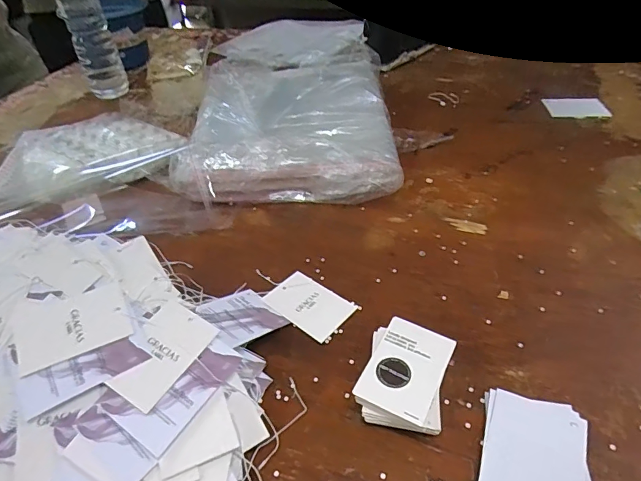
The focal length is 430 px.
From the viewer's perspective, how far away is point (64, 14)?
0.816 meters

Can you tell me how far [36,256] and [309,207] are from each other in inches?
12.98

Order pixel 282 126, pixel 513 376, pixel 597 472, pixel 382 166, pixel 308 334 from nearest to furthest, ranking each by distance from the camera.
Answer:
pixel 597 472
pixel 513 376
pixel 308 334
pixel 382 166
pixel 282 126

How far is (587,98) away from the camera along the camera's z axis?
77.0 centimetres

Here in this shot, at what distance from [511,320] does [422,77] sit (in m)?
0.609

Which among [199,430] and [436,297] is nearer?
[199,430]

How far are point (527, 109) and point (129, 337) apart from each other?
0.738 meters

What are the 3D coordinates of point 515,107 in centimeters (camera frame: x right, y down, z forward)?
(35.1, -23.9, 77.3)

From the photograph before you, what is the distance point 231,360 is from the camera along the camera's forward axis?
380 mm

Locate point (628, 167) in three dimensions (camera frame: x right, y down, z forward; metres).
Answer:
(0.444, -0.106, 0.617)

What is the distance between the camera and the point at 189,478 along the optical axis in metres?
0.326

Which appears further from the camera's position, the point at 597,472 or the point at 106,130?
the point at 106,130

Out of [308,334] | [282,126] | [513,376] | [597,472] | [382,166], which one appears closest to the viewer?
[597,472]

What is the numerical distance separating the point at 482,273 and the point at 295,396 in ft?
0.833

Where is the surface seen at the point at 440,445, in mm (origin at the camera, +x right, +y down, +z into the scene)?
(100, 169, 354)

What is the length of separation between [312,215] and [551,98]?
0.527m

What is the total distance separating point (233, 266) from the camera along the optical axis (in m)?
0.522

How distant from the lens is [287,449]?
357mm

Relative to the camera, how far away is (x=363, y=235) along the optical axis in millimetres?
550

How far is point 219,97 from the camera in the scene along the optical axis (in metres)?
0.748

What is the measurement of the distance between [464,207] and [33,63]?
261.9cm

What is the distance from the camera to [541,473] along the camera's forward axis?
12.73 inches

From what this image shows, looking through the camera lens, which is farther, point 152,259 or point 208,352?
point 152,259
